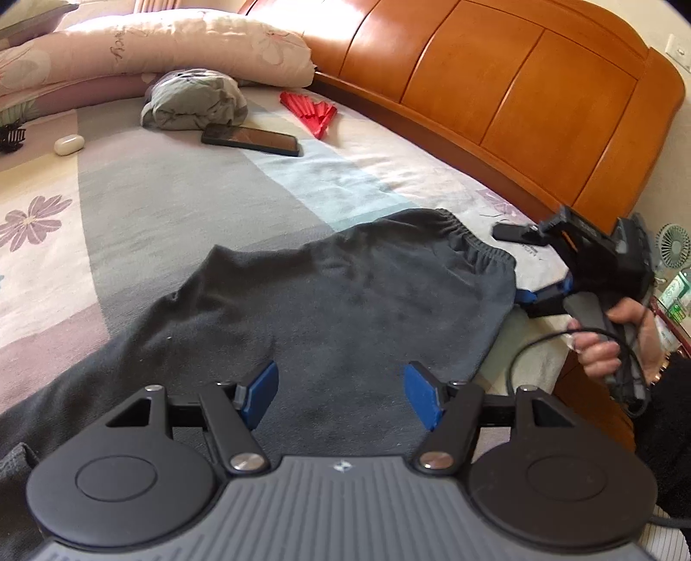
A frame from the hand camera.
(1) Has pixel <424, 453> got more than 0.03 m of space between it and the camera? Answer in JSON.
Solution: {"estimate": true}
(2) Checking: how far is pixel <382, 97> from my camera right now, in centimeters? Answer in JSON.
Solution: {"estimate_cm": 77.2}
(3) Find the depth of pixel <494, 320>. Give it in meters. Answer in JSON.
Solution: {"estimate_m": 0.300}
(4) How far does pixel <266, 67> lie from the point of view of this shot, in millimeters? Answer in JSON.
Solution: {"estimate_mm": 683}
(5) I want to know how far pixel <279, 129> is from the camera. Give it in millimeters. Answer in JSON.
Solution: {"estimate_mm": 538}
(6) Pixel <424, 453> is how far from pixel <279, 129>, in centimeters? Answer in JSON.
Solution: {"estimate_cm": 59.7}
